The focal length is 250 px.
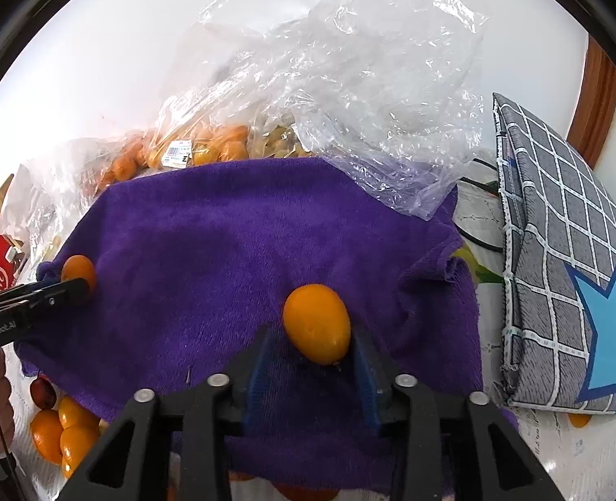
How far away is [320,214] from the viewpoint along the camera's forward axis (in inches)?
7.67

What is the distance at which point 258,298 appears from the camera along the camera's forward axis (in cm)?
14.9

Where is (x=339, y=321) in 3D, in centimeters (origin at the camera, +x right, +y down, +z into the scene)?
(1.4, 3.0, 10.5)

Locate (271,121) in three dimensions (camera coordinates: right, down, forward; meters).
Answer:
(-0.040, -0.142, 0.249)

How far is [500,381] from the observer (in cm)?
10.0

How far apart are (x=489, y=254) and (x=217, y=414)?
0.694 ft

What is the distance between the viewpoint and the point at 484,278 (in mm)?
153

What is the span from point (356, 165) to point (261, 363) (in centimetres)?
15.1

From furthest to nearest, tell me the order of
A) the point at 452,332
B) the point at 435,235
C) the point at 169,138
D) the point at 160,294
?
the point at 169,138 > the point at 160,294 > the point at 435,235 > the point at 452,332

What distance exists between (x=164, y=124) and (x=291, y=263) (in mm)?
305

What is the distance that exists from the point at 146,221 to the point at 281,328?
18.6cm

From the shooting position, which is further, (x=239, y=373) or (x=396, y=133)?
(x=396, y=133)

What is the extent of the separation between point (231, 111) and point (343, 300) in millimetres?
274

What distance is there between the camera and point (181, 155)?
10.70 inches

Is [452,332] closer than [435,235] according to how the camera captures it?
Yes

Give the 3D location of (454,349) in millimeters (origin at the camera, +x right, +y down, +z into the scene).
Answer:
(67, 44, 94)

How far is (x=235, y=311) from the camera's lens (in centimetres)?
14.4

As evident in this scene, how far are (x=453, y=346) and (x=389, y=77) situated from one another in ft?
0.672

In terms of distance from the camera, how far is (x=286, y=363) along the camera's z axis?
4.71 inches

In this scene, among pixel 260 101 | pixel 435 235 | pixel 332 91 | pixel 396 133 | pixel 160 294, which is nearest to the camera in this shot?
pixel 435 235

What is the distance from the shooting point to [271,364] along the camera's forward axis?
12.0cm

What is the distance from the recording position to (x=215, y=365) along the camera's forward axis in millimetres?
122

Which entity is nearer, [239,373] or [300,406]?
[239,373]
